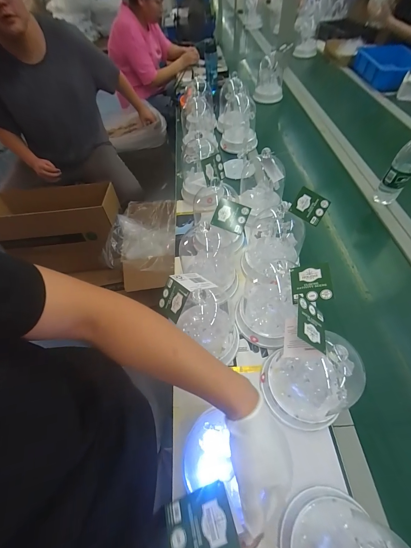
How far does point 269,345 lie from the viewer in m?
0.55

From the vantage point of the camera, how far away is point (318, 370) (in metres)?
0.47

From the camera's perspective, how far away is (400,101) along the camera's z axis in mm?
1290

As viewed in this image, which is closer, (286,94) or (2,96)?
(2,96)

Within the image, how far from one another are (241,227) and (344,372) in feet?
1.04

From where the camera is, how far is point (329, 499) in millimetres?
377

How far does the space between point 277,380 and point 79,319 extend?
37.8 centimetres

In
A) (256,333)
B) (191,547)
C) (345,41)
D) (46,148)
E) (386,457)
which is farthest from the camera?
(345,41)

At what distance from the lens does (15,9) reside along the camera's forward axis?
0.80 metres

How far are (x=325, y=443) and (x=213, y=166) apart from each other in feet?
2.04

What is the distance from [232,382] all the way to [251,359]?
0.857 ft

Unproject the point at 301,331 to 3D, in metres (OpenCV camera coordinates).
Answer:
(0.134, 0.081, 0.346)

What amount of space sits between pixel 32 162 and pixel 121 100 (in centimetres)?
80.7

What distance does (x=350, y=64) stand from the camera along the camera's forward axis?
5.092 ft

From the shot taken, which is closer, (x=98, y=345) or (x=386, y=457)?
(x=98, y=345)

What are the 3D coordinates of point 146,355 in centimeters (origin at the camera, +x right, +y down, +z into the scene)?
(-7.2, 9.9, 30.2)

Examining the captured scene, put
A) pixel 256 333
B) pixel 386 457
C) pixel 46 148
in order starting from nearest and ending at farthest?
pixel 256 333 → pixel 386 457 → pixel 46 148

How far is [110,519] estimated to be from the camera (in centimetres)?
27.9

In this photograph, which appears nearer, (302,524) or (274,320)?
(302,524)

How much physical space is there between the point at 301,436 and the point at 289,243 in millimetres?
426

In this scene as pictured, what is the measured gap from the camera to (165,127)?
1.55 meters

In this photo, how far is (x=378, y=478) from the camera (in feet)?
1.97

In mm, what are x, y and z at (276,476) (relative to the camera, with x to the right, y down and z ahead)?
(76, 218, 267)
